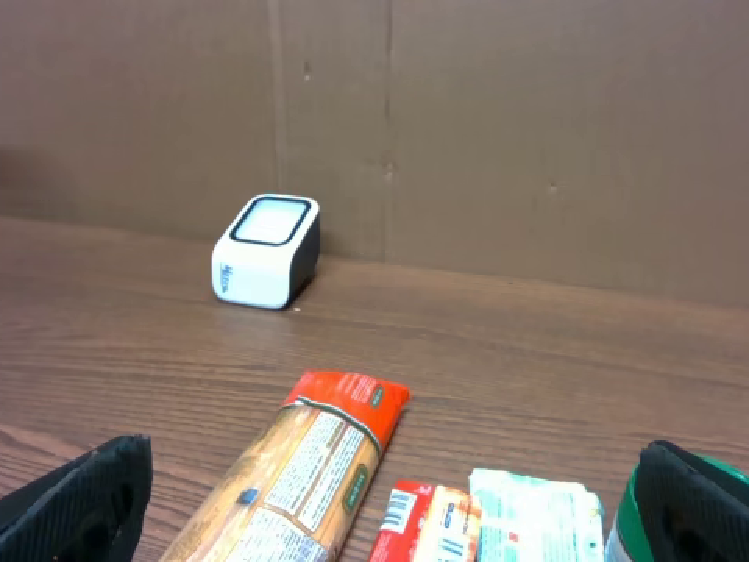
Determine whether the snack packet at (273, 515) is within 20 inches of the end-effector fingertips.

yes

